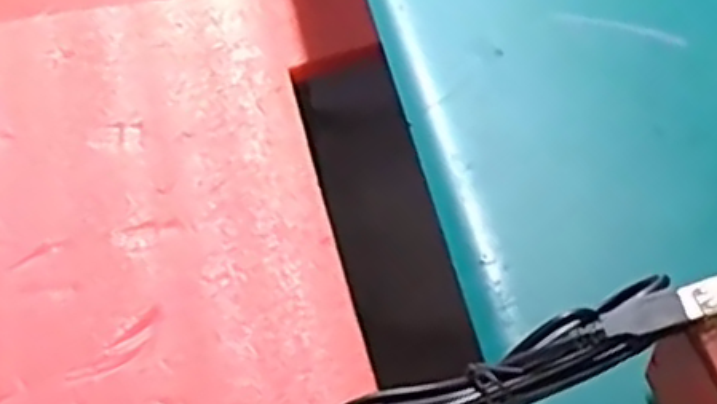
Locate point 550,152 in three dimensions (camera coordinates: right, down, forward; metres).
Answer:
(0.097, -0.025, 0.479)

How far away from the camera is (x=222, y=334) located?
1.856ft

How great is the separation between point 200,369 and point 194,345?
0.57 inches

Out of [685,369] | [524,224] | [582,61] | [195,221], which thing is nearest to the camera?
[685,369]

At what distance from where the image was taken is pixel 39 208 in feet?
2.03

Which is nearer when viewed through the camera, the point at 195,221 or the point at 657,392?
the point at 657,392

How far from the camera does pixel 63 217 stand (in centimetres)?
61.1

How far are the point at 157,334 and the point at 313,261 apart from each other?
0.10 meters

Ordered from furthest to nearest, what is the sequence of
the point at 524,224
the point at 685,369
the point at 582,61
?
the point at 582,61 > the point at 524,224 > the point at 685,369

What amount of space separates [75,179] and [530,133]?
0.981ft

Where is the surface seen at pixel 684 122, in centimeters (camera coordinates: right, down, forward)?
(17.1, -4.2, 49.0)

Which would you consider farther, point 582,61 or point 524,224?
point 582,61

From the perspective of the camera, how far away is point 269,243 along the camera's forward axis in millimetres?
595

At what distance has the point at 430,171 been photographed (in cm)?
48.5

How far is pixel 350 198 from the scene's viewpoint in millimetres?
1379

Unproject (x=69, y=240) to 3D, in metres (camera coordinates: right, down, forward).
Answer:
(-0.168, 0.022, 0.602)

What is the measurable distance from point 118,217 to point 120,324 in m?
0.07

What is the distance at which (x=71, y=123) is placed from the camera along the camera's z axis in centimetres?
65.3

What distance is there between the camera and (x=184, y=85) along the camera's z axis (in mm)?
669

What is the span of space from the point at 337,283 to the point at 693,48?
24.7cm

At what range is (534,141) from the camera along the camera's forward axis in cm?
48.4

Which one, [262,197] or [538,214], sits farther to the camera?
[262,197]

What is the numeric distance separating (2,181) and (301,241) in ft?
0.63
